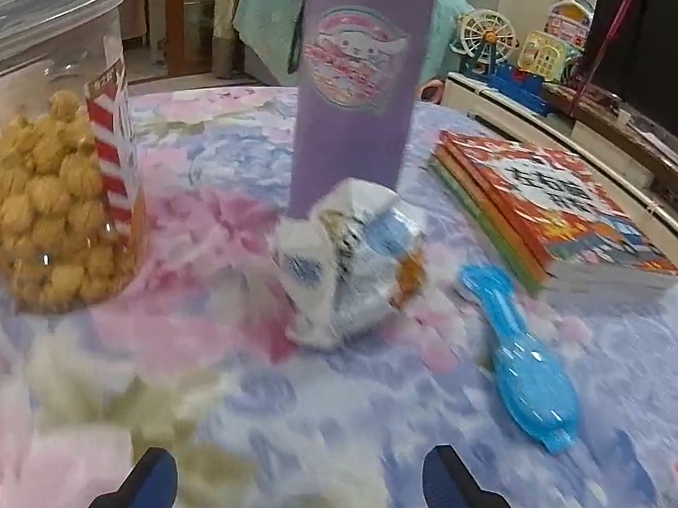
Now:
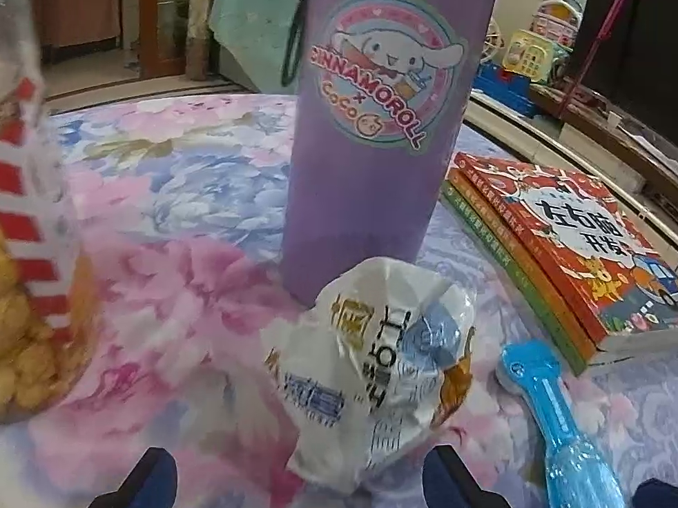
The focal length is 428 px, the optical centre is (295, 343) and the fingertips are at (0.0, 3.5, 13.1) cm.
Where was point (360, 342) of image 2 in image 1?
[335, 235]
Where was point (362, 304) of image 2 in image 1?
[337, 211]
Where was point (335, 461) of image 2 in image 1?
[317, 319]
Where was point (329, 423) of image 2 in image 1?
[312, 285]
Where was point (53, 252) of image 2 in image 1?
[125, 176]
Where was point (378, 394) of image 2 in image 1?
[347, 267]
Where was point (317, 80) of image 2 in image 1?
[309, 67]
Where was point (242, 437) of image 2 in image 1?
[252, 317]
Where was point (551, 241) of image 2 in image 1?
[513, 195]
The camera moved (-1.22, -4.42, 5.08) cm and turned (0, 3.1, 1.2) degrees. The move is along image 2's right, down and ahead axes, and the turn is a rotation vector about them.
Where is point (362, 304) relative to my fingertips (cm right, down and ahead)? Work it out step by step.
In image 1: (337, 211)
Lens distortion: too large to triangulate
Depth by eye ≈ 11.8 cm
Right of the camera = (x - centre x) * depth / focal length = (362 - 295) * 11.8 / 428 = 1.8 cm
Down from the camera = (y - centre y) * depth / focal length = (304 - 343) * 11.8 / 428 = -1.1 cm
From the fingertips = (right, down, depth) - fingertips = (1.8, -1.1, 11.8) - (0.0, 3.5, 13.1) = (1.8, -4.6, -1.3) cm
Is that point where the fingertips would close? no
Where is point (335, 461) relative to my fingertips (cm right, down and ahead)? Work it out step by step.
In image 1: (317, 319)
Lens distortion: small
Without the rotation = (317, 319) rotated by (0, -3.1, -1.2) degrees = (293, 319)
Disparity in y = 319 - 461 = -142 px
Pixels from centre = 319 - 343 = -24 px
Depth = (focal length * move down - pixels from centre * move ahead) / disparity = (428 * (-4.42) - (-24) * 5.08) / (-142) = (-1891.76 - (-121.92)) / (-142) = -1769.84 / (-142) = 12.5 cm
Right of the camera ≈ 1.2 cm
Down from the camera ≈ 3.6 cm
From the fingertips = (right, down, depth) - fingertips = (1.2, 3.6, 12.5) - (0.0, 3.5, 13.1) = (1.2, 0.1, -0.6) cm
Is that point where the fingertips would close? yes
